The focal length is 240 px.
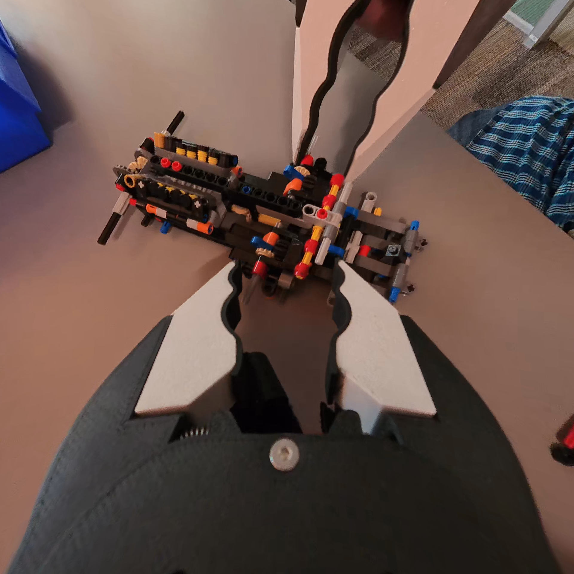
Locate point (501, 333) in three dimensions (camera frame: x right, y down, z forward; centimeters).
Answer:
(13.5, 2.9, 15.2)

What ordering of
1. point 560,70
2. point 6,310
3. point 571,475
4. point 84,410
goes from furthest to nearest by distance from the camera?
1. point 560,70
2. point 6,310
3. point 571,475
4. point 84,410

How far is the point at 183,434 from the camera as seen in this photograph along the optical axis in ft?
0.200

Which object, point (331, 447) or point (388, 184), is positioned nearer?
point (331, 447)

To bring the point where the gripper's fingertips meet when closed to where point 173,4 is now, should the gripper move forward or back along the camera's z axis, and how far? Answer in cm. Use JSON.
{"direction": "forward", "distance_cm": 7.6}

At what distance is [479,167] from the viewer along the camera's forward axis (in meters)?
0.177

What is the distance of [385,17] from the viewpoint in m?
0.139

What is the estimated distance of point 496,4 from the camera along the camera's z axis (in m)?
0.097

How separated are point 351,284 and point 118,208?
16.6cm

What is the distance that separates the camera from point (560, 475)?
13.4 cm

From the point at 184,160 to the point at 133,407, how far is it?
5.97 inches

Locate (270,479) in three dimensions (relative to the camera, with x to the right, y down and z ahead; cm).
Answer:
(-0.3, 3.6, 4.5)

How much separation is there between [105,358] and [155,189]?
0.383 ft

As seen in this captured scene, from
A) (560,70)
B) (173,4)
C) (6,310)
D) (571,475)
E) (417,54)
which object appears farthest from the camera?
(560,70)

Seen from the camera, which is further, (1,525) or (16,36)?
(16,36)

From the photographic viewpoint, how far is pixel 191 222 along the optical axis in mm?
155

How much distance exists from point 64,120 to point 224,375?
0.277 meters

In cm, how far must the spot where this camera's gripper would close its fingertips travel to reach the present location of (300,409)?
9.2

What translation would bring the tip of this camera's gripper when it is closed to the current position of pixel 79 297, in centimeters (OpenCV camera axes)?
(-14.8, 2.3, 2.1)

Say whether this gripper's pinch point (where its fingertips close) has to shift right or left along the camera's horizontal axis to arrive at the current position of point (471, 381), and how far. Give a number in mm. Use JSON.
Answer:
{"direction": "right", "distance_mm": 112}

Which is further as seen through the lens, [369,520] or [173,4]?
[173,4]

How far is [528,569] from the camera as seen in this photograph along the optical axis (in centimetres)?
3.9

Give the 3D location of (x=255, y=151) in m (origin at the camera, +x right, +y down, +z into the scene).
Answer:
(-0.025, -0.107, 0.190)

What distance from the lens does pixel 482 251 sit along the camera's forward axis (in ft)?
0.536

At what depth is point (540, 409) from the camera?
0.465 feet

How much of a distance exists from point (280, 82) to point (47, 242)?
0.225 metres

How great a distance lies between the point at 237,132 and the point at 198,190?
0.078 meters
